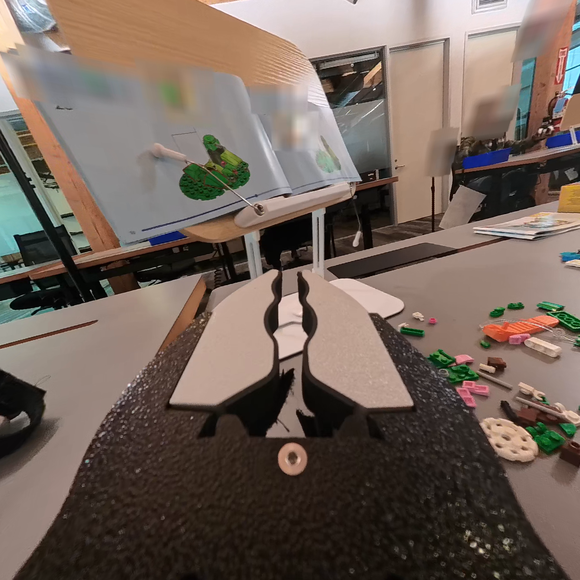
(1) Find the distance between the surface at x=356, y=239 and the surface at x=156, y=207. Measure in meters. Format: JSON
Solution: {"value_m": 0.677}
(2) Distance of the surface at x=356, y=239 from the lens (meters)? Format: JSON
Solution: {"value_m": 0.777}
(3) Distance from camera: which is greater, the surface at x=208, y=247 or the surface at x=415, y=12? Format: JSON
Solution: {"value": "surface at x=415, y=12"}
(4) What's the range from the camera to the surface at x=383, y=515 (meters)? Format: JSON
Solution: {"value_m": 0.042}
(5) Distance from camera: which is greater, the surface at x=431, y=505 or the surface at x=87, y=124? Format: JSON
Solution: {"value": "surface at x=87, y=124"}
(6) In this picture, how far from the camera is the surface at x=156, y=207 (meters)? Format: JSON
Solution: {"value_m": 0.185}
